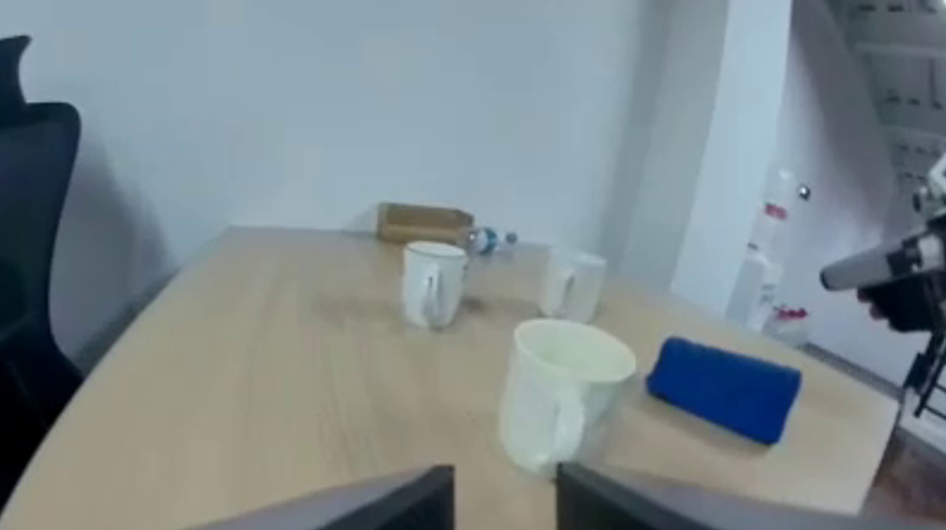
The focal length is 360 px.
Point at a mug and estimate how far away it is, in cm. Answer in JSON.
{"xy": [560, 390], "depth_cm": 21.4}
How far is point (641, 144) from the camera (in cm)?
120.0
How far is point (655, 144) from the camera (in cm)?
118.8
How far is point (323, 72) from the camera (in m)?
0.723
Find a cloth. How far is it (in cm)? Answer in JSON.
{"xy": [722, 390], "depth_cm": 30.2}
